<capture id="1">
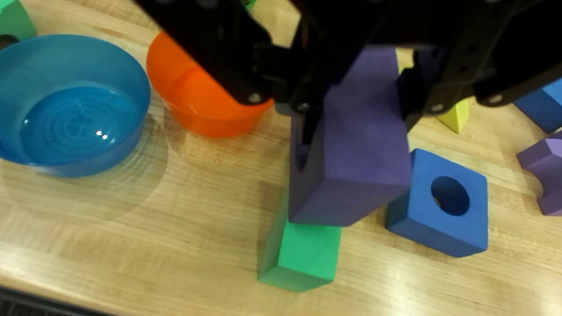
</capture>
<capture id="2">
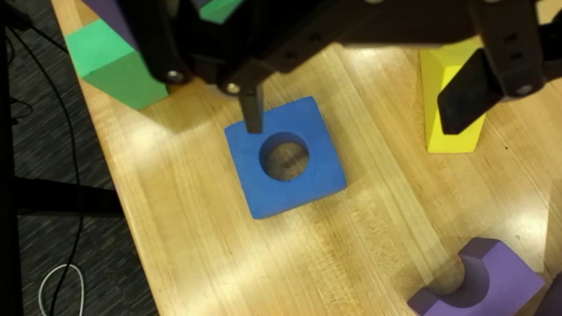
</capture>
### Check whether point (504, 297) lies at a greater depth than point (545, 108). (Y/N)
N

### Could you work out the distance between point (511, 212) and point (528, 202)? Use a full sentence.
Measured in 3D, the distance from point (511, 212) to point (528, 202) is 1.6 cm.

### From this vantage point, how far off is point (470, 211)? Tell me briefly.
Point (470, 211) lies at roughly 25.9 cm from the camera.

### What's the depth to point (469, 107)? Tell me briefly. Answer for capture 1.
The camera depth at point (469, 107) is 44.2 cm.

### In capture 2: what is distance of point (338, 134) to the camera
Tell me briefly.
By my estimate, point (338, 134) is 26.6 cm from the camera.

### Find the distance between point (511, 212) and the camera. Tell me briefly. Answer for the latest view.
Along the camera's viewing axis, point (511, 212) is 25.8 cm out.

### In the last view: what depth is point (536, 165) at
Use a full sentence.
The estimated depth of point (536, 165) from the camera is 25.9 cm.

